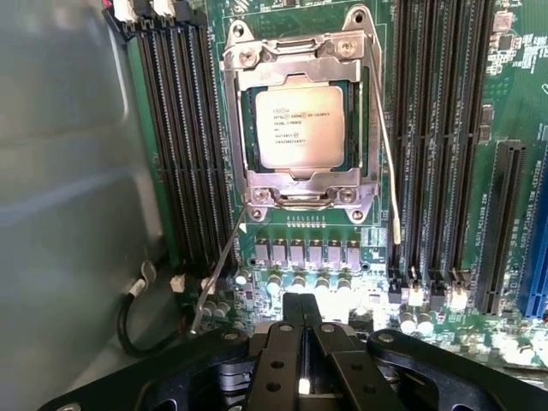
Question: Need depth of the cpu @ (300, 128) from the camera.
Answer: approximately 16.5 cm

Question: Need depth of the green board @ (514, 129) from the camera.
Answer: approximately 15.2 cm

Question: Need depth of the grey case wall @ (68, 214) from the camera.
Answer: approximately 14.9 cm

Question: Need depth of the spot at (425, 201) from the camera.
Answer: approximately 16.9 cm

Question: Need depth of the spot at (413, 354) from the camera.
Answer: approximately 9.3 cm

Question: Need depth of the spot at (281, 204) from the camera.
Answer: approximately 18.7 cm

